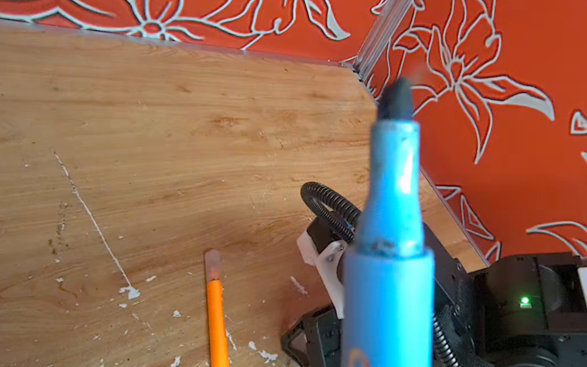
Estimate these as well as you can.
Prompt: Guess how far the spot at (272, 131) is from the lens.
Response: 0.634 m

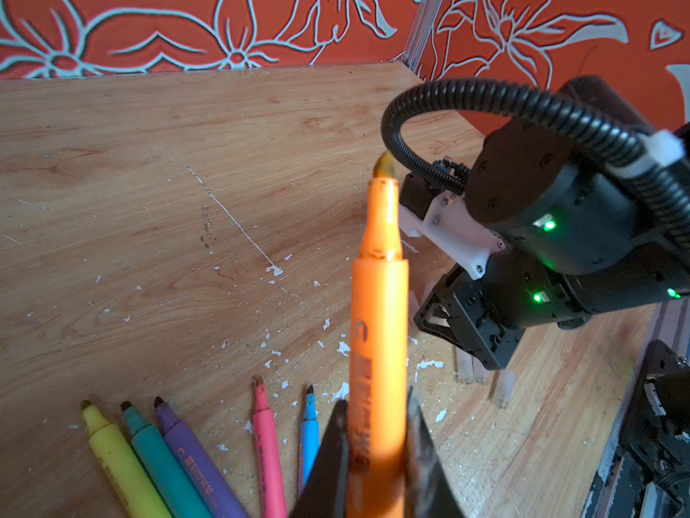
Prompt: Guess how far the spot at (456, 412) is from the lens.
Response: 0.281 m

